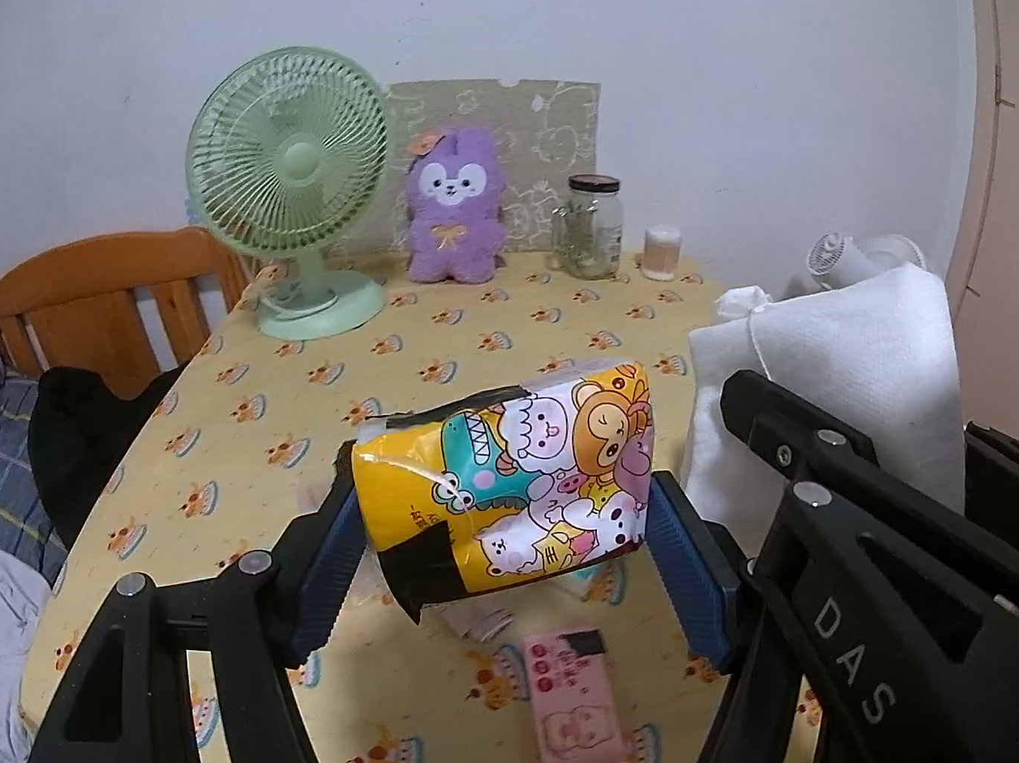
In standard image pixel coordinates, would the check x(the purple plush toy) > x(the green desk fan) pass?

yes

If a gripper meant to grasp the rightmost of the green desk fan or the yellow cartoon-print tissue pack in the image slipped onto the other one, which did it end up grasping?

the green desk fan

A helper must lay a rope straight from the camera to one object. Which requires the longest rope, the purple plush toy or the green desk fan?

the purple plush toy

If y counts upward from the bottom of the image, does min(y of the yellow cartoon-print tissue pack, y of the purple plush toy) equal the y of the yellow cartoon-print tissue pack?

yes

